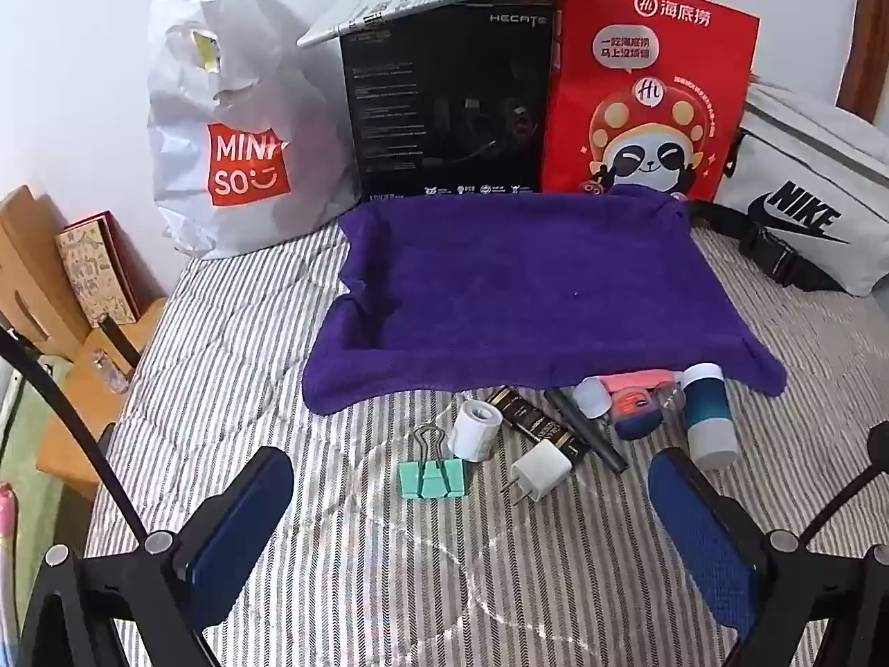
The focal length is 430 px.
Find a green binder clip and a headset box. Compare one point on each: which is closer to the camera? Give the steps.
Green binder clip: at (438, 477), depth ≈ 26.1 cm
Headset box: at (446, 86), depth ≈ 37.7 cm
Comparison: 26.1 < 37.7
Closer: green binder clip
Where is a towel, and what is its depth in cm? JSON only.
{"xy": [465, 289], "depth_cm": 38.4}
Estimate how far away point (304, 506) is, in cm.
25.6
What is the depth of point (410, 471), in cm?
26.3
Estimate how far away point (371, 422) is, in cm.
30.2
